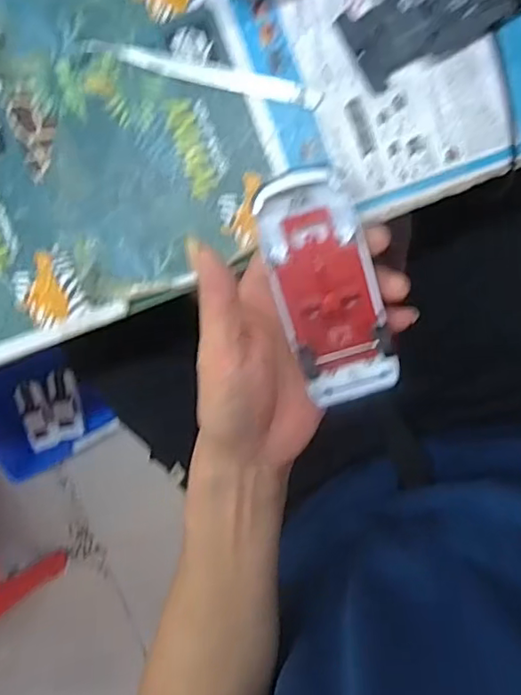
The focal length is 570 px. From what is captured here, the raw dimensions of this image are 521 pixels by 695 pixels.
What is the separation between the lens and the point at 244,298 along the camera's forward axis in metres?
0.32

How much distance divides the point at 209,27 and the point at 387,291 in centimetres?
18.7

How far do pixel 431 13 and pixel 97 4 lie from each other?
19.5 centimetres

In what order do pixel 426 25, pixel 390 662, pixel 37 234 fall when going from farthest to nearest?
pixel 37 234 > pixel 390 662 > pixel 426 25

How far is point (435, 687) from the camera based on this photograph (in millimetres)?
303

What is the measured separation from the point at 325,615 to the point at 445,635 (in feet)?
0.32

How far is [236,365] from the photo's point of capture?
11.66 inches

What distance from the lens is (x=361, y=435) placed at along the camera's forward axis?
1.643ft

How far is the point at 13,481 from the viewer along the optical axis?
124.5cm

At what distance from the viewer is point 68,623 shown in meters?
1.68

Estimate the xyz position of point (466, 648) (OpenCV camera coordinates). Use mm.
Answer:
(113, 161, 319)

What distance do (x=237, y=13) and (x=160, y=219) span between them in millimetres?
130

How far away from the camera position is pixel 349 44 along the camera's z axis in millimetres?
311

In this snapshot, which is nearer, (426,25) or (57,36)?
(426,25)

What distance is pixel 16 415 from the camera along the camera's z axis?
3.972 ft

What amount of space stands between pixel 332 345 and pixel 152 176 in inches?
5.89

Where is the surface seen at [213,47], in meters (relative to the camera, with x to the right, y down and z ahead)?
(-0.027, -0.178, 0.328)

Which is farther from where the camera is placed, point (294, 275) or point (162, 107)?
point (162, 107)

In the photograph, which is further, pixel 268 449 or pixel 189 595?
pixel 189 595

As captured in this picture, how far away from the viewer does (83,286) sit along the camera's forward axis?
0.38m

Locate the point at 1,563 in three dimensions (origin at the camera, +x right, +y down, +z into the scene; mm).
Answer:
(-517, 430, 1295)

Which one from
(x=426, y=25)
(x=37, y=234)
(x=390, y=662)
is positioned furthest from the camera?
(x=37, y=234)

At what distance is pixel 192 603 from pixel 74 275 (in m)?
0.22
